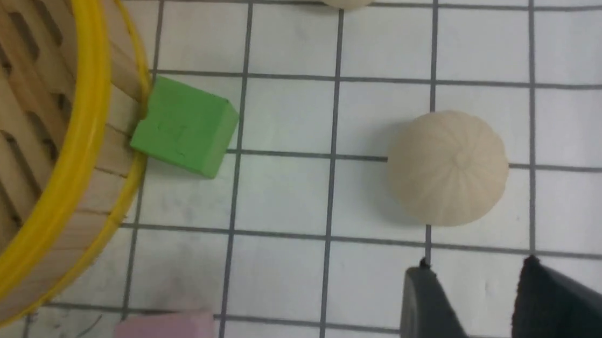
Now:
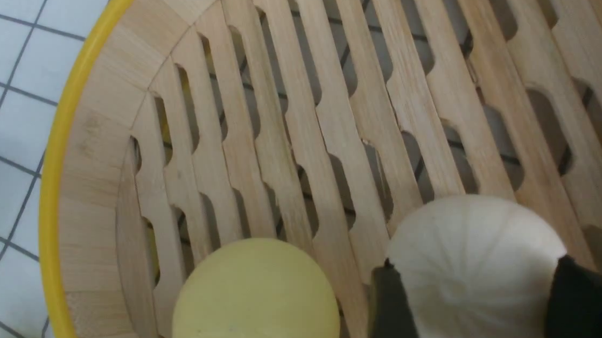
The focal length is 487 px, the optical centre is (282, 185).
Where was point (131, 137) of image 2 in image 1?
out of view
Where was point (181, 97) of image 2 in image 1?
out of view
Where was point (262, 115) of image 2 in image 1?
out of view
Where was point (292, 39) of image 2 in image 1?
out of view
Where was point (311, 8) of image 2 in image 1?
out of view
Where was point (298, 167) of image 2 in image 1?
out of view
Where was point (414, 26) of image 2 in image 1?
out of view
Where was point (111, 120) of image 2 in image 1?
out of view
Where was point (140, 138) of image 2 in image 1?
out of view
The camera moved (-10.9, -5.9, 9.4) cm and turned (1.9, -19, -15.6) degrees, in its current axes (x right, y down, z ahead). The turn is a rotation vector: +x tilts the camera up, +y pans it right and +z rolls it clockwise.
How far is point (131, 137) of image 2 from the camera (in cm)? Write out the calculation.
Match in image 1: out of view, so can't triangulate
Depth by eye ≈ 21.5 cm
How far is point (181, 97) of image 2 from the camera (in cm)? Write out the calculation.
Match in image 1: out of view, so can't triangulate
Depth by eye ≈ 21.5 cm
